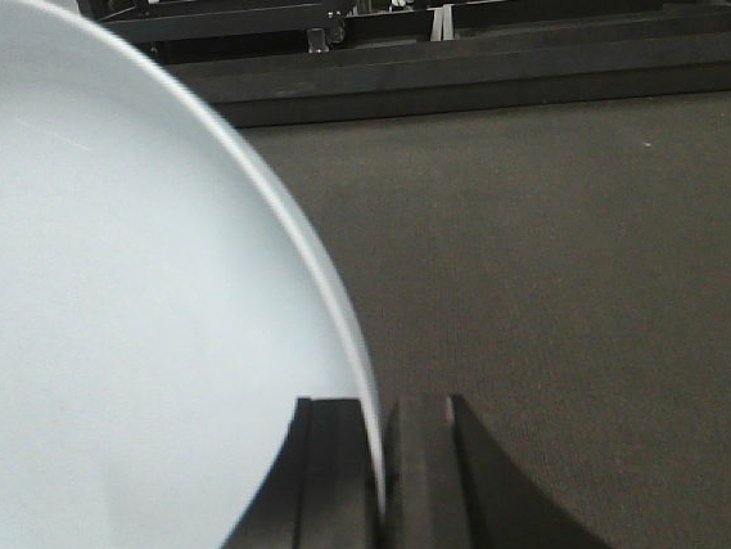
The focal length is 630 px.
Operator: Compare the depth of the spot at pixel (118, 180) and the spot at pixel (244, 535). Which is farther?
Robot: spot at pixel (118, 180)
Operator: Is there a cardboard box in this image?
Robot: no
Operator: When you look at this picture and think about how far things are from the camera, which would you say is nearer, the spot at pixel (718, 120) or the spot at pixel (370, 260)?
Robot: spot at pixel (370, 260)
